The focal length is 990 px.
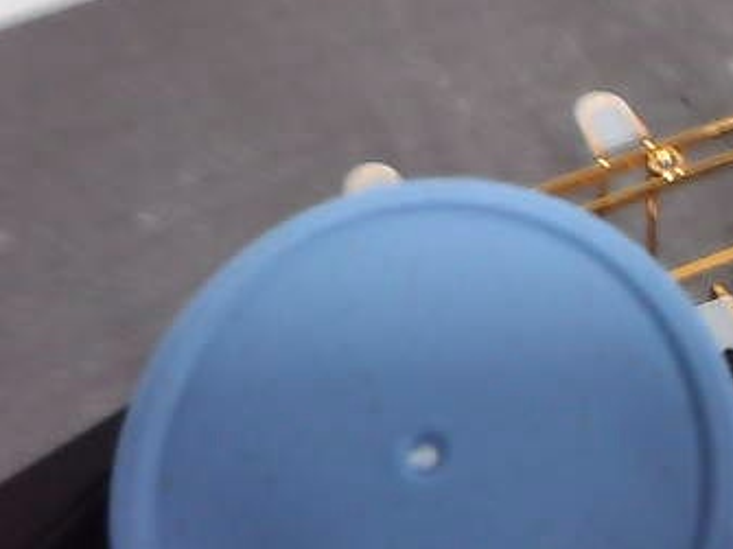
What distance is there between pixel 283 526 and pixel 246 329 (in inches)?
0.74

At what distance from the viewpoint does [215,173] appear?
1.855 feet

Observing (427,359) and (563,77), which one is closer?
(427,359)

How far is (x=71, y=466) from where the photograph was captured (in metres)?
0.104

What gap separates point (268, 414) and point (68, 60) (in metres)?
0.606

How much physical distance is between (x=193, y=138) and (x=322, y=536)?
0.518m

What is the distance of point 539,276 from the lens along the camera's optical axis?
9.5 cm

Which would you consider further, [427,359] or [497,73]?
[497,73]

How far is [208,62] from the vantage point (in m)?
0.625

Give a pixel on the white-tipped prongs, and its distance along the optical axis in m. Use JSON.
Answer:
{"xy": [609, 119], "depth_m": 0.328}

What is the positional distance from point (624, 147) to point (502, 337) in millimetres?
238

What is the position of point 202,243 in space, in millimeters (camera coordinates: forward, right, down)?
(536, -86, -17)

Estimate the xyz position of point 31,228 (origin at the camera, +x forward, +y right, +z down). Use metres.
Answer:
(0.567, -0.182, -0.026)

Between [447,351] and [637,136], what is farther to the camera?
[637,136]

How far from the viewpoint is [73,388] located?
19.62 inches

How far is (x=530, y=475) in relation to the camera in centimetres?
8.8

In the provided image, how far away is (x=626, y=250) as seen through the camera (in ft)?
0.311

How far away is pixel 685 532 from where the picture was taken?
0.084 metres
